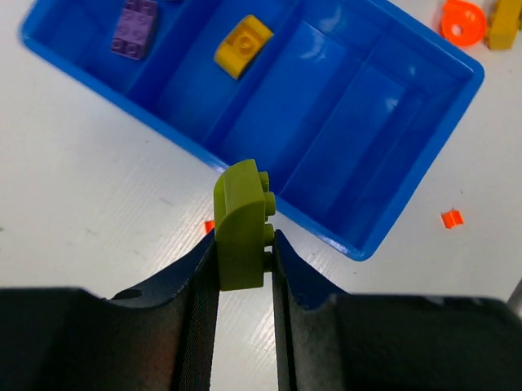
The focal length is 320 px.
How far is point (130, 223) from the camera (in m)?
0.345
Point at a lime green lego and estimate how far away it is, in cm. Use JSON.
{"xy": [243, 199], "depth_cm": 12.0}
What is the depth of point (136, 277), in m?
0.345
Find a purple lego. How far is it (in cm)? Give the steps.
Pixel: (136, 24)
Edges: (118, 21), (152, 33)
Size in pixels = √((152 − 118)² + (33 − 21)²) = 36 px
Physical size ≈ 3.5 cm
Distance from the camera = focal length × physical size ÷ size in pixels = 320 × 3.5 ÷ 36 = 31.1 cm
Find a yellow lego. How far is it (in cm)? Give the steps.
Pixel: (250, 34)
Edges: (223, 68), (260, 22)
Size in pixels = √((260 − 223)² + (68 − 22)²) = 59 px
Physical size ≈ 5.9 cm
Distance from the camera = focal length × physical size ÷ size in pixels = 320 × 5.9 ÷ 59 = 32.0 cm
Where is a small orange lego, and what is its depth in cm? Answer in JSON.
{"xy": [452, 219], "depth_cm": 34.7}
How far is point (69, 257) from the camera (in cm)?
34.3
